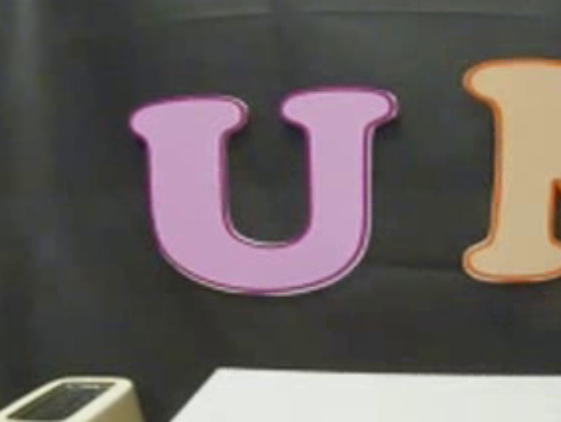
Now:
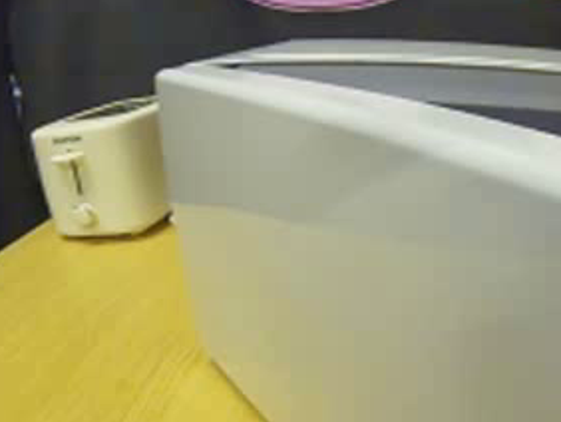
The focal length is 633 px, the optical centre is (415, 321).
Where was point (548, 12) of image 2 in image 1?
[487, 296]
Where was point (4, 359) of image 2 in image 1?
out of view
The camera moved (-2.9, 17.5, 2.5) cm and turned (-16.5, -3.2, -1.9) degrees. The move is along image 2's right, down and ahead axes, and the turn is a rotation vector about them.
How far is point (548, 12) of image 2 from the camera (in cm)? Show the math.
Same point in image 1: (487, 296)
Lens distortion: too large to triangulate
Estimated depth ≈ 65.5 cm
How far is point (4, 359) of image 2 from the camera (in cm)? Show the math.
Same point in image 1: out of view, so can't triangulate
Estimated depth ≈ 41.6 cm
